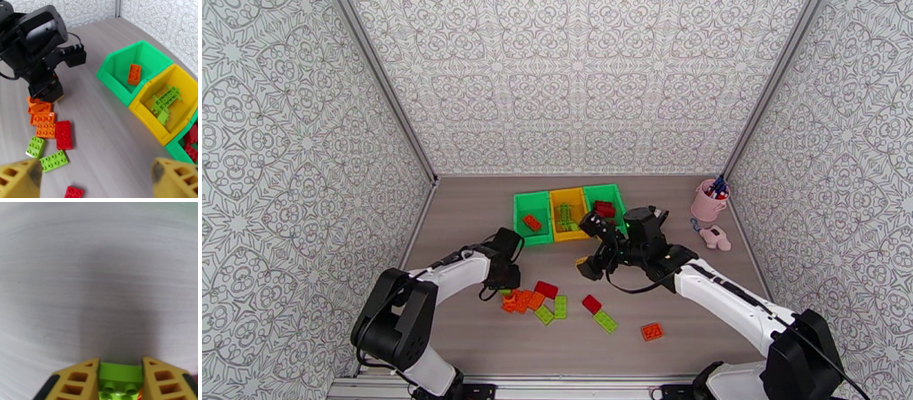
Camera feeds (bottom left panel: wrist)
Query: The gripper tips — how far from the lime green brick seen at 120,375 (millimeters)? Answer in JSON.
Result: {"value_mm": 15}
